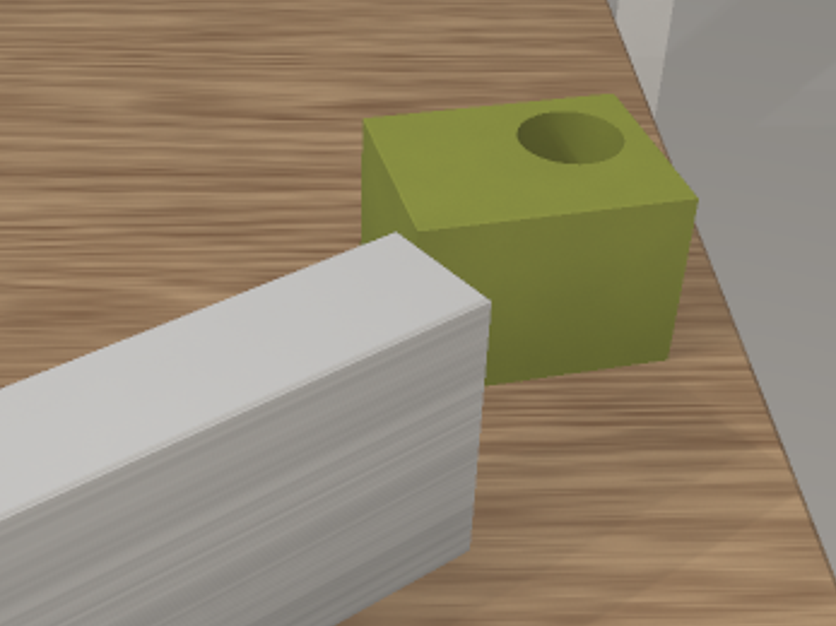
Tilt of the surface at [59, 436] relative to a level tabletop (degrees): 0
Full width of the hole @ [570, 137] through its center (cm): 2.7
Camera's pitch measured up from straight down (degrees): 54
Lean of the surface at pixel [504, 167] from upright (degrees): 90
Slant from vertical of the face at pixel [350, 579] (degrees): 0
